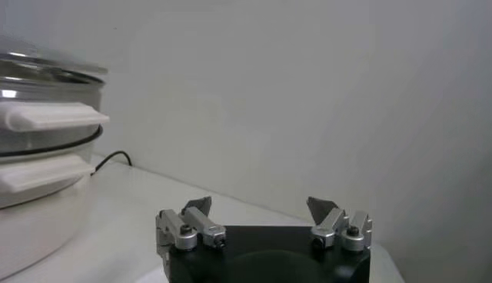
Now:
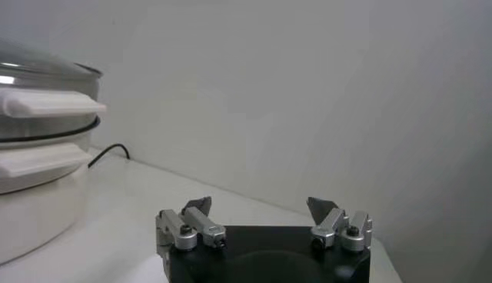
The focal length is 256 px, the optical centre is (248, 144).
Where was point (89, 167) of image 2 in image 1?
[92, 175]
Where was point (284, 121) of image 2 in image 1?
[287, 128]
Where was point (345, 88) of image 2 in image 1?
[348, 95]
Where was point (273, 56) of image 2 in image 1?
[275, 63]
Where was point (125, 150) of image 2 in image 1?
[127, 157]
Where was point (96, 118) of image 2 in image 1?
[99, 127]
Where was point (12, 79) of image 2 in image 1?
[15, 93]
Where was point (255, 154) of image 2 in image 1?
[258, 161]
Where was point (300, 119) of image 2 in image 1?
[303, 126]
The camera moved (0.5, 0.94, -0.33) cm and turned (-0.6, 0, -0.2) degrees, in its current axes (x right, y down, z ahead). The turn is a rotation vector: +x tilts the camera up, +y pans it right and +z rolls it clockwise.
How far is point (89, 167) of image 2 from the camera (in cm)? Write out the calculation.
Match in image 1: (92, 175)
Lens distortion: small
Without the rotation = (92, 175) rotated by (0.6, 0, 0.2) degrees = (92, 172)
Parallax in y = 172 − 167 = 5 px, too small to triangulate
Depth ≈ 54.5 cm
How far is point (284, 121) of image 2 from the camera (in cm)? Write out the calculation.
Match in image 1: (287, 128)
Lens distortion: small
Without the rotation = (287, 128) rotated by (0.6, 0, 0.2) degrees = (287, 125)
Parallax in y = 125 − 121 = 4 px, too small to triangulate
Depth ≈ 54.3 cm
